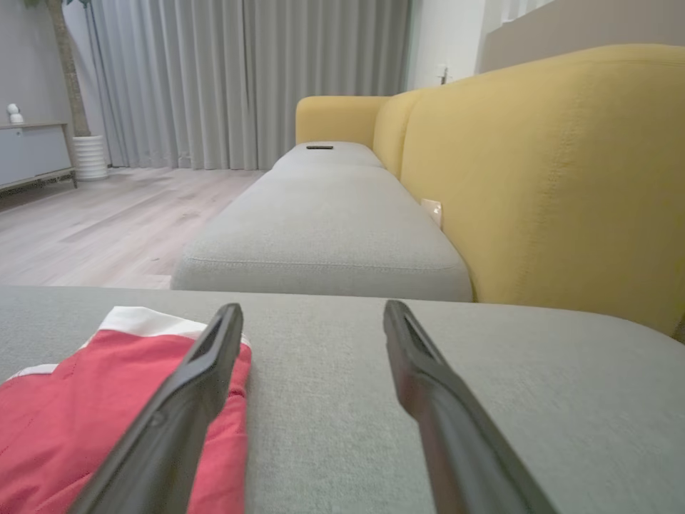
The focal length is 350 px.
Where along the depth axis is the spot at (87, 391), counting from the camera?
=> roughly 18.1 centimetres
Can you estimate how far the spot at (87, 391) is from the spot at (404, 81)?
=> roughly 371.5 centimetres
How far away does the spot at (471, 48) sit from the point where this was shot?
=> roughly 172.0 centimetres
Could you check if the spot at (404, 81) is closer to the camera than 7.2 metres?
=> yes
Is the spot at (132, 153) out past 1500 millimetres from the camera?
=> yes
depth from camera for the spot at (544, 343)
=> roughly 35.1 centimetres
